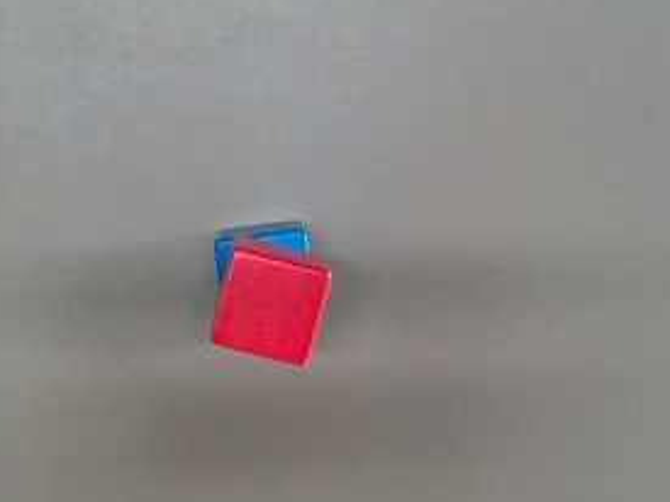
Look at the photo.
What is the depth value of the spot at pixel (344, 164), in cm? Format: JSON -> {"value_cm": 54.5}
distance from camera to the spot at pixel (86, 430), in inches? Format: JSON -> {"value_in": 21.9}
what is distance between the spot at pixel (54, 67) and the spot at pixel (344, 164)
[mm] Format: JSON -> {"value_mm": 174}
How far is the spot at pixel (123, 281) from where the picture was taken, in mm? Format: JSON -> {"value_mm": 544}
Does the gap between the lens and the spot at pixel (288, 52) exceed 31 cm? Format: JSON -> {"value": true}
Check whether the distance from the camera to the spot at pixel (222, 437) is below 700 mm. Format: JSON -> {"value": true}
